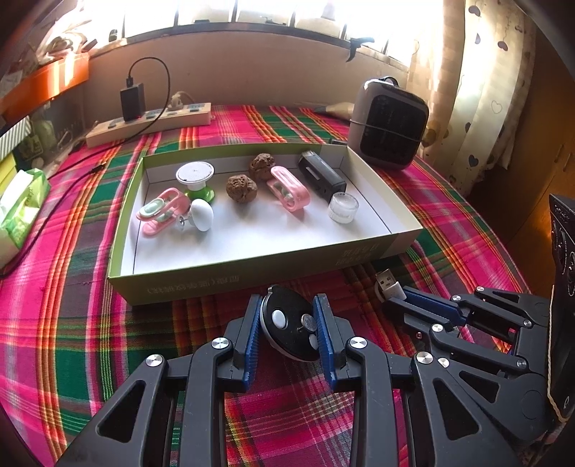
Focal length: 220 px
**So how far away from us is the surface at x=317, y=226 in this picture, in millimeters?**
197 millimeters

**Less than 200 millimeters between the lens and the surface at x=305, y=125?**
no

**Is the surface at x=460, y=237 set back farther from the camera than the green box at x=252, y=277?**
yes

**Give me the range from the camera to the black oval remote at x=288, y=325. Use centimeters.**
10.1 centimeters

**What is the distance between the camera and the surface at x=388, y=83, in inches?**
8.8 inches

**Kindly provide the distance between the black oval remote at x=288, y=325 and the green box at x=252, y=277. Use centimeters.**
4.5 centimeters

